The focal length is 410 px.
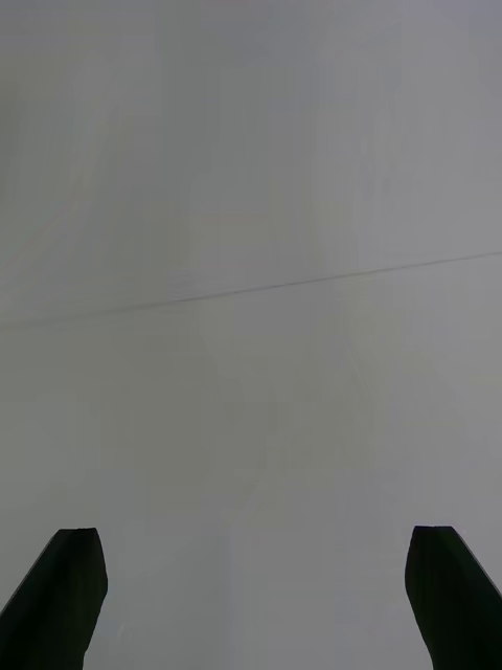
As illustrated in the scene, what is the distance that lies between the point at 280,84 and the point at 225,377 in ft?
0.678

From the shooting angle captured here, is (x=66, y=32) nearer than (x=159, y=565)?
No

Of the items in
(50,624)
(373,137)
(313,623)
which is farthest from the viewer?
(373,137)

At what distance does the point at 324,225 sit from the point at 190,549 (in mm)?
221

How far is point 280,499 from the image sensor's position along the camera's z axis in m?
0.251

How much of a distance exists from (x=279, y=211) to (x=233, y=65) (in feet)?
0.373

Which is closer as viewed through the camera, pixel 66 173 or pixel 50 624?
pixel 50 624

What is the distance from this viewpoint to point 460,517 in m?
0.247

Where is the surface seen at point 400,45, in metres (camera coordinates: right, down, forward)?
(0.109, -0.205, 0.286)

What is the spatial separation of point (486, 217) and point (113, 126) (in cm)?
26.1

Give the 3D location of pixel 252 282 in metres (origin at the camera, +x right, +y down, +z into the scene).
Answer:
(0.005, -0.035, 0.268)

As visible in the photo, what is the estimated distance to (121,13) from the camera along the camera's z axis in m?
0.295

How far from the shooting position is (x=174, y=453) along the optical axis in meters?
0.257

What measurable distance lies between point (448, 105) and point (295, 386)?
0.220 m

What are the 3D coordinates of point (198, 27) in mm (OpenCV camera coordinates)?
(-34, -222, 292)

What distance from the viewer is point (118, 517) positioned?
0.831ft

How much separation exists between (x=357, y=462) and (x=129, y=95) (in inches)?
11.47

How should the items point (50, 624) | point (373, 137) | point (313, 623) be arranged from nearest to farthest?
point (50, 624) → point (313, 623) → point (373, 137)

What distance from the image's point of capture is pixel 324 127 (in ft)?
0.917

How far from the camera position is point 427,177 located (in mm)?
273

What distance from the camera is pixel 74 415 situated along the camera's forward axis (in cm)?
26.2

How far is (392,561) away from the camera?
24.5cm
